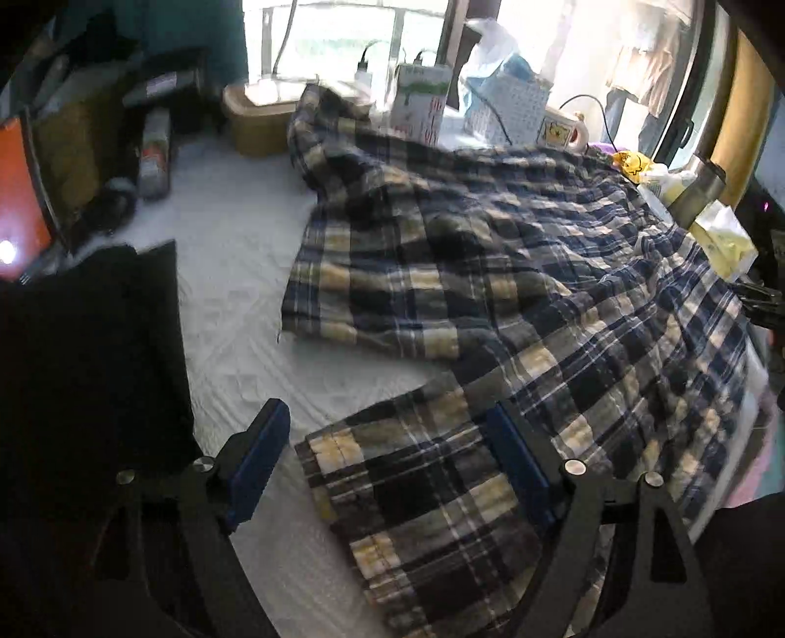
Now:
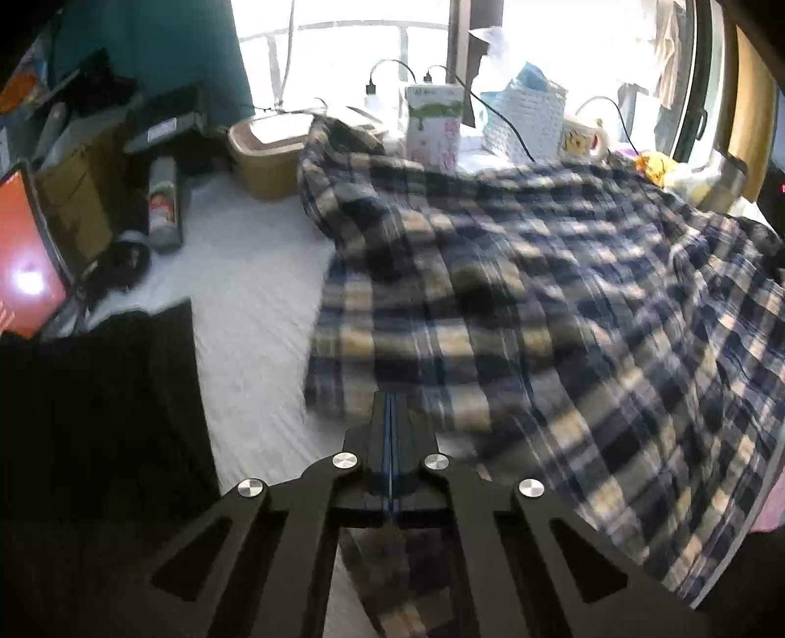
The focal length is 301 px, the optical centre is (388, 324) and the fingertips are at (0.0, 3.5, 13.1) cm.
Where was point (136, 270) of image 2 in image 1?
[122, 216]
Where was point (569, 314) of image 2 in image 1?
[535, 270]
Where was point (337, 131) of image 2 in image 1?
[328, 98]
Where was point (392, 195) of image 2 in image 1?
[374, 157]
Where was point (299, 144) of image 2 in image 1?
[290, 108]
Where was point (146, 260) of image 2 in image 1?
[132, 207]
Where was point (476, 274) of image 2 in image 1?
[449, 225]
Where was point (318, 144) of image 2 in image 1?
[310, 107]
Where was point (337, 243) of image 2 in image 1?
[319, 196]
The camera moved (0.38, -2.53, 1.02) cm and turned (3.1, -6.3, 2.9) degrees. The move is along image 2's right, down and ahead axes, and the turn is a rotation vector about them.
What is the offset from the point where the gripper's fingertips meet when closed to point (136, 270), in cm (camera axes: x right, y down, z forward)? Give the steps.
Match in image 1: (122, 216)
Lens distortion: too large to triangulate
Depth by eye ≈ 19.3 cm
Right of the camera ≈ -22.3 cm
Down from the camera ≈ -4.7 cm
Offset = (right, down, depth) - fingertips = (-22.3, -4.7, 19.3) - (0.0, 3.5, 13.1) = (-22.3, -8.2, 6.2) cm
Would the fingertips close on that exact spot? no
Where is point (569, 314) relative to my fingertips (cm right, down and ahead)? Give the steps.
Match in image 1: (535, 270)
Lens distortion: too large to triangulate
Depth by eye ≈ 15.4 cm
Right of the camera ≈ 10.7 cm
Down from the camera ≈ -0.6 cm
Offset = (right, down, depth) - fingertips = (10.7, -0.6, 15.4) - (0.0, 3.5, 13.1) = (10.7, -4.1, 2.3) cm
Would the fingertips close on that exact spot? no
